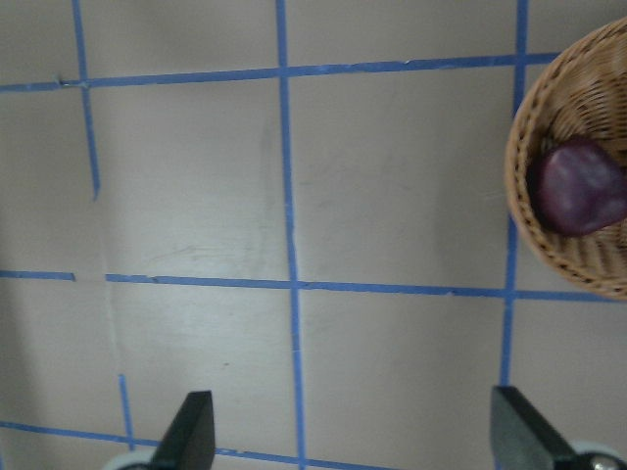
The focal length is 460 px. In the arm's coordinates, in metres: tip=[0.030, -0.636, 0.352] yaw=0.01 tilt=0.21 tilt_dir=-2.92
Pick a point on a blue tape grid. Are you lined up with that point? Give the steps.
Blue tape grid: at (521, 59)
Where the gripper would land: (391, 238)
Gap right in the picture ≈ 0.123 m
Gap up in the picture ≈ 0.178 m
Picture right, in the arm's axes = (cos(yaw), sin(yaw)) = (cos(0.01), sin(0.01)) = (1.000, 0.010)
Picture up, in the arm's axes = (-sin(yaw), cos(yaw)) = (-0.010, 1.000)
Move = gap right × picture right + gap up × picture up = 0.123 × (1.000, 0.010) + 0.178 × (-0.010, 1.000) = (0.121, 0.179) m
Target = tip + move = (0.030, -0.636) + (0.121, 0.179) = (0.151, -0.457) m
Length of the move = √(0.121² + 0.179²) = 0.216 m
Lined up (within 0.02 m)? 0.216 ≥ 0.02, so no
